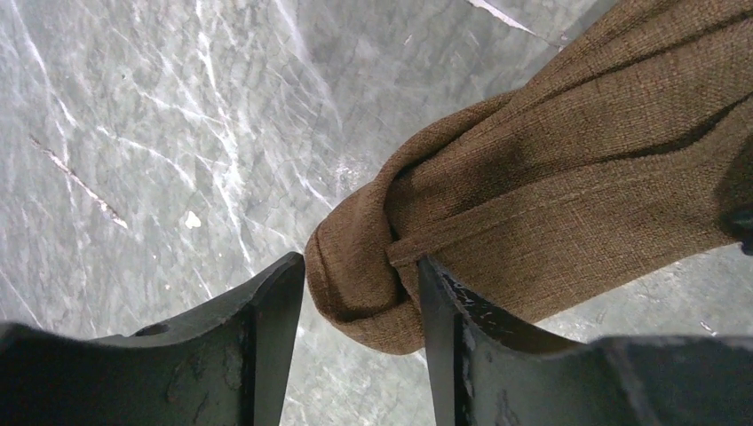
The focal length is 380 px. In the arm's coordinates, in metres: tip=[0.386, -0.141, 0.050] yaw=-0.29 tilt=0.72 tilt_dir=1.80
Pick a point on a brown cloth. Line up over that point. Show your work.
Brown cloth: at (568, 185)
Going straight down, the gripper lands at: (360, 259)
Gap right in the picture ≈ 0.070 m
Gap up in the picture ≈ 0.034 m
Picture right, in the arm's axes = (cos(yaw), sin(yaw)) = (cos(-0.29), sin(-0.29)) = (0.958, -0.286)
Picture up, in the arm's axes = (-sin(yaw), cos(yaw)) = (0.286, 0.958)
Move = gap right · picture right + gap up · picture up = 0.070 · (0.958, -0.286) + 0.034 · (0.286, 0.958) = (0.077, 0.013) m
New position = tip + move = (0.386, -0.141) + (0.077, 0.013) = (0.463, -0.128) m
Distance to move = √(0.077² + 0.013²) = 0.078 m
Already lined up (within 0.02 m)? 0.078 ≥ 0.02, so no
